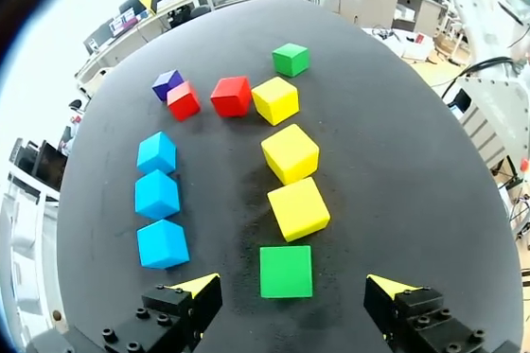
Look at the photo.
The yellow cube at [298, 205] from the blue cube at [162, 240], distance, in inches? Just the number.

3.9

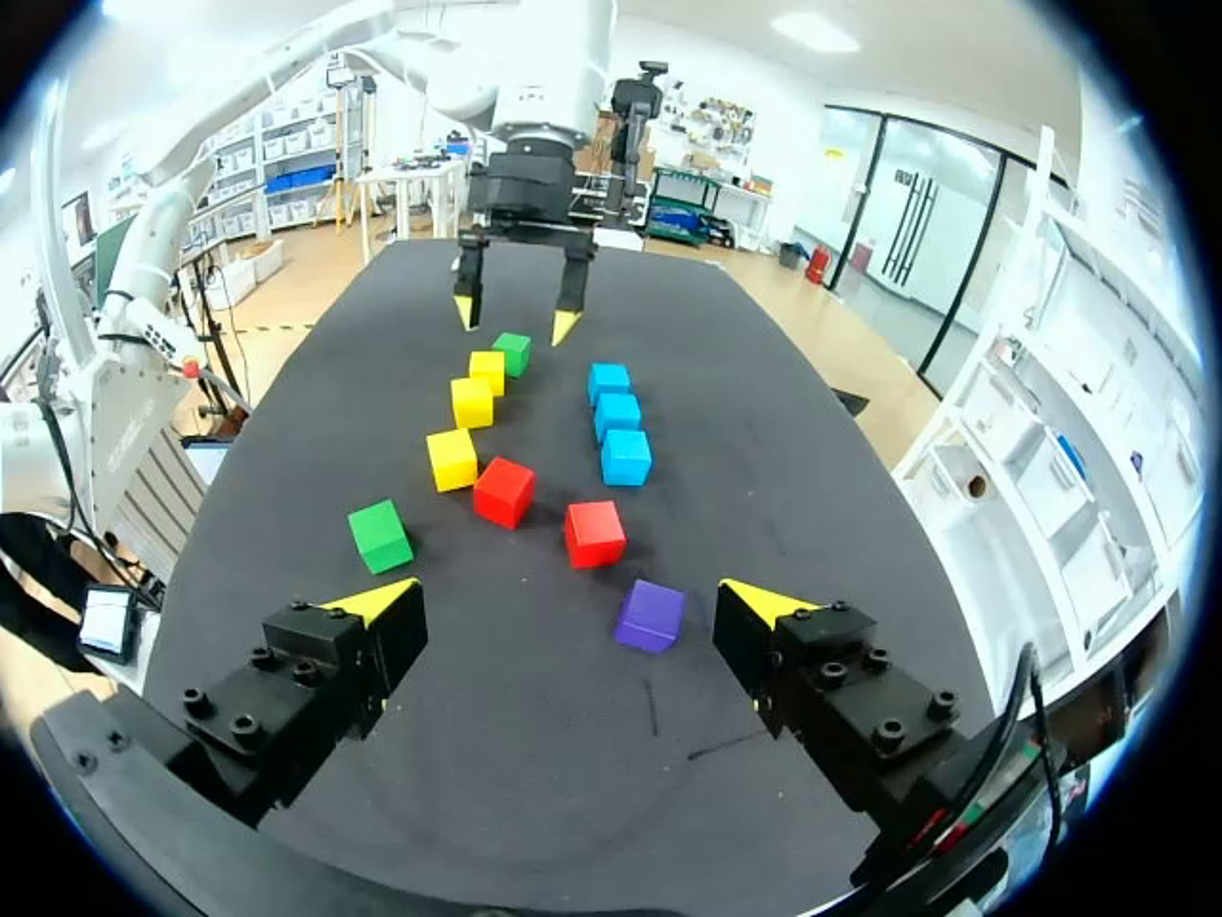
The blue cube at [625, 447] from the yellow cube at [451, 449], distance, in inches? Just the number.

4.8

